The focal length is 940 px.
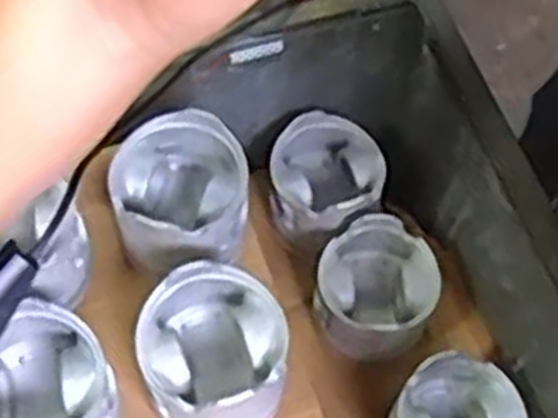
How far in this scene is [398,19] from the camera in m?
0.707

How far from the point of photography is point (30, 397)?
1.998 ft

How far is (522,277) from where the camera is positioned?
66.0 cm

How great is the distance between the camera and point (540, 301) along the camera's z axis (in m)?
0.648

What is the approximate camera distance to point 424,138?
30.35 inches

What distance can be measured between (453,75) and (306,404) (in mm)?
259

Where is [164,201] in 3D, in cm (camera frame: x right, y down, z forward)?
(-8.0, -0.5, 66.9)

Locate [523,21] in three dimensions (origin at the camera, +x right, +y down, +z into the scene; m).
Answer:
(0.406, -0.311, 1.531)

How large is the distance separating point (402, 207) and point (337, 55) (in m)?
0.159

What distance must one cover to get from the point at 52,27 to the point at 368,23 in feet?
1.212

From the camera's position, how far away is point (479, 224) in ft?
2.270

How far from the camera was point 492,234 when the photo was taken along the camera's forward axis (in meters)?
0.676

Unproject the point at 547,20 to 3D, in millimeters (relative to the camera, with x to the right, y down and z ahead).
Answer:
(448, -315, 1538)

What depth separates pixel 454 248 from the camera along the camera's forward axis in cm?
76.7

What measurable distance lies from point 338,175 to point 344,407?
192mm

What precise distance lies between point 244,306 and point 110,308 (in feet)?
0.406

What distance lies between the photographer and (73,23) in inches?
15.15

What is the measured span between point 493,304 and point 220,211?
23.6cm
